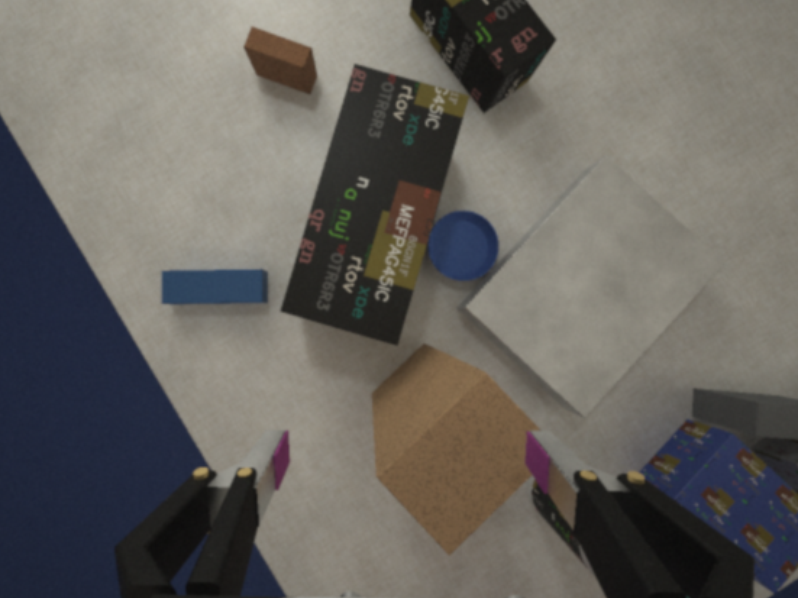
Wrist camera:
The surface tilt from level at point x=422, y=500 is 0°.
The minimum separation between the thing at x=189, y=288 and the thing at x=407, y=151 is 38 mm.
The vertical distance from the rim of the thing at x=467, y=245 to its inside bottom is 13 mm.
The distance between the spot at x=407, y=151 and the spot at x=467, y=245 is 136 mm.
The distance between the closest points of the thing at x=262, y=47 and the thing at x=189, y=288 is 210 mm.
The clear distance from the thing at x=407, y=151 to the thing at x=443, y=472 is 29 mm.
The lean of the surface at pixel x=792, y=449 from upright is 0°.
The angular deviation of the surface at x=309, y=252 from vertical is 90°.
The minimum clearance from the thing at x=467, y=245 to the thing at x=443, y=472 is 76 mm.
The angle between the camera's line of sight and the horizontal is 84°.
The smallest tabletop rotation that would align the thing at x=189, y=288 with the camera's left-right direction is 1°.
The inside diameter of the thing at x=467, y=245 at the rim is 75 mm.
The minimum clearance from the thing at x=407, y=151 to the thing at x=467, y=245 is 7 mm.
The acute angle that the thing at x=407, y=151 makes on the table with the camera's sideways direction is 74°.
